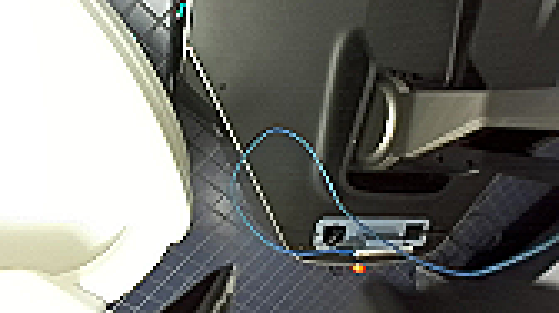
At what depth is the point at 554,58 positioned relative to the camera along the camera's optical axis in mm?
505

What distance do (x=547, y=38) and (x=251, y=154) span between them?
0.527 metres

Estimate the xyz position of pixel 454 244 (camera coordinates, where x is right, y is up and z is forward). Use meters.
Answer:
(0.685, -0.308, 1.133)

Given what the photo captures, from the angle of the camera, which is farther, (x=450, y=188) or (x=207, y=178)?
(x=207, y=178)

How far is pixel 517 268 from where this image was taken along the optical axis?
3.342ft

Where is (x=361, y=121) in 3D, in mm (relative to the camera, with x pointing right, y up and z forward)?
(114, 57, 395)

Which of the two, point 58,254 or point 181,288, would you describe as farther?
point 181,288

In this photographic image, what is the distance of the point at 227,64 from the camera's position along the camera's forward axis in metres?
0.367

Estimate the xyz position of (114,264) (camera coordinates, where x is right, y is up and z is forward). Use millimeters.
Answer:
(-166, -104, 308)

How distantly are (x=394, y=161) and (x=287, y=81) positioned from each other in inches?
6.72

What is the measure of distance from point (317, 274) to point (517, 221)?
0.885 meters

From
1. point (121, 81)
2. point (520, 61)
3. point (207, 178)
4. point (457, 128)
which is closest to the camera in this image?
point (121, 81)

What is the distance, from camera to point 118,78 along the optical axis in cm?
22.4

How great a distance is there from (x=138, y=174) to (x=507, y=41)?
1.874 ft

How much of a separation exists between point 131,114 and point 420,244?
20.17 inches

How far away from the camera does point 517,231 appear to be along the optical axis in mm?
1224

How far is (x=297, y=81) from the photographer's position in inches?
15.50

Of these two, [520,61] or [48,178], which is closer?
[48,178]

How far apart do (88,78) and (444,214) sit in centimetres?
56.6

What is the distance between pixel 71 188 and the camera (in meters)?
0.301

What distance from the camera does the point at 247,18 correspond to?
1.182ft

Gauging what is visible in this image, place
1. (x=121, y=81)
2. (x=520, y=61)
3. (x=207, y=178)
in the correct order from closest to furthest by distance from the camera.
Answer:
(x=121, y=81), (x=520, y=61), (x=207, y=178)

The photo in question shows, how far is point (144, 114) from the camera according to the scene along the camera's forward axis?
237mm
